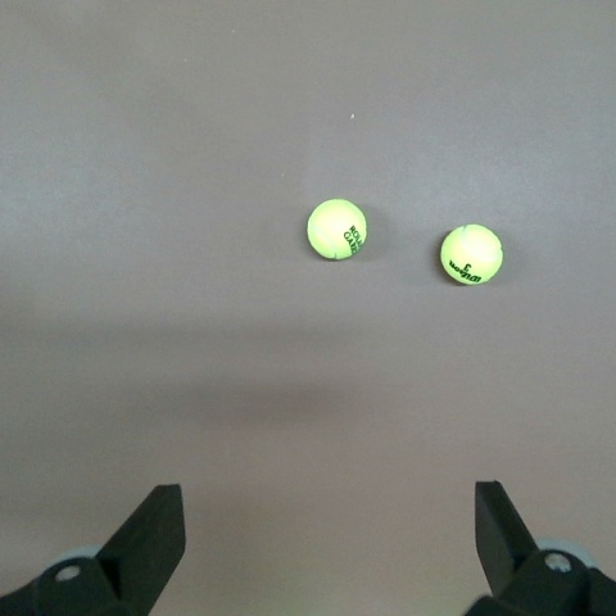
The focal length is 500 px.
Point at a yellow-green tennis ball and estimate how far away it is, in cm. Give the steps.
Location: (338, 230)
Edges: (337, 199), (337, 258)
Apparent size = 258 - 199 = 59 px
Real size ≈ 6.5 cm
Depth = focal length · real size / apparent size = 500 · 6.5 / 59 = 55.1 cm
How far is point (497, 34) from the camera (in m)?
0.568
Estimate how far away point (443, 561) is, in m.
0.650
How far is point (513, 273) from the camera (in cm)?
60.1
